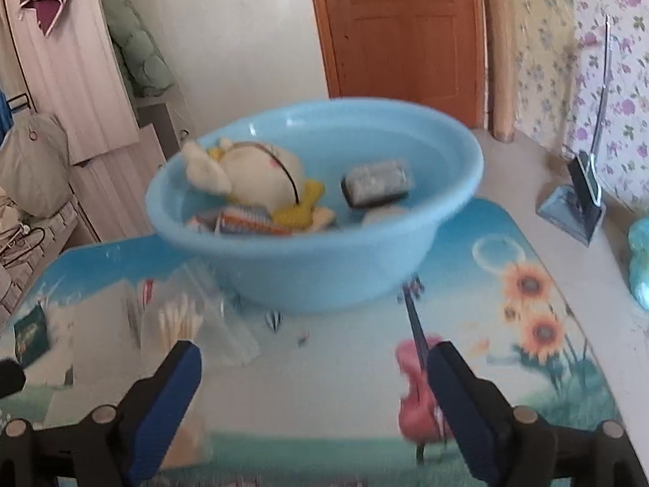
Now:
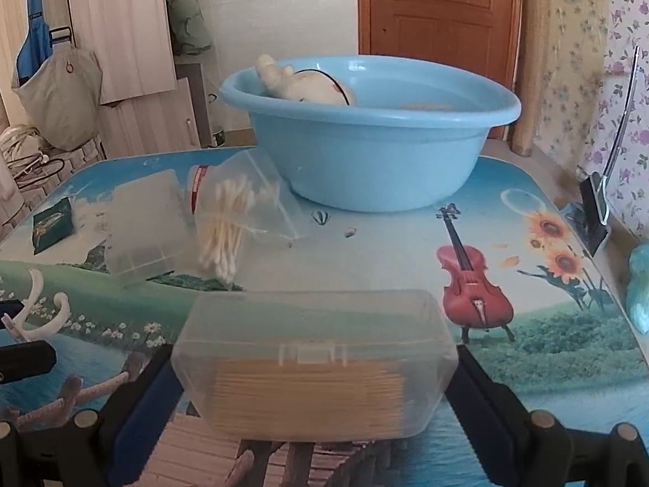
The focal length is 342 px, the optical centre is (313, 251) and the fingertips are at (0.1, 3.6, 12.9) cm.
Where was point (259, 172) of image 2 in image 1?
[200, 290]
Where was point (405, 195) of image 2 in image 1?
[359, 287]
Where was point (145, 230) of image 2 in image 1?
[104, 362]
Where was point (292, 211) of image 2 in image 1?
[237, 330]
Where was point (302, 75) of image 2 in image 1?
[235, 154]
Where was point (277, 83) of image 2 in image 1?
[203, 180]
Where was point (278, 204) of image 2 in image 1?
[222, 324]
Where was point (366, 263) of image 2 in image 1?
[318, 379]
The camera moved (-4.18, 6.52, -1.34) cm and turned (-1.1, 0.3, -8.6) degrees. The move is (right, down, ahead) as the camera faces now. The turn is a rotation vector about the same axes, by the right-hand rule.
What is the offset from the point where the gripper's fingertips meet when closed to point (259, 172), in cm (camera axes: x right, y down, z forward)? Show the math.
Match in image 1: (200, 290)
Lens distortion: small
With the camera's turn undone = (200, 290) rotated by (1.1, -0.3, 8.6) degrees = (194, 266)
Parallax in y = 266 - 172 = 94 px
Pixels from centre = 266 - 251 = 15 px
Depth = (focal length · move down - pixels from centre · move ahead) / parallax = (342 · 6.52 - 15 · (-1.34)) / 94 = (2229.84 - (-20.1)) / 94 = 2249.94 / 94 = 23.9 cm
Right of the camera ≈ -3.9 cm
Down from the camera ≈ -5.7 cm
From the fingertips = (right, down, depth) - fingertips = (-3.9, -5.7, 23.9) - (0.1, 3.6, 12.9) = (-4.0, -9.3, 11.0) cm
Between the fingers? no
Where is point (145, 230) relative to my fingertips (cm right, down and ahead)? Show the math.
Match in image 1: (104, 362)
Lens distortion: too large to triangulate
Depth by eye ≈ 20.2 cm
Right of the camera ≈ -10.9 cm
Down from the camera ≈ -1.4 cm
From the fingertips = (right, down, depth) - fingertips = (-10.9, -1.4, 20.2) - (0.1, 3.6, 12.9) = (-11.0, -5.0, 7.3) cm
Between the fingers? no
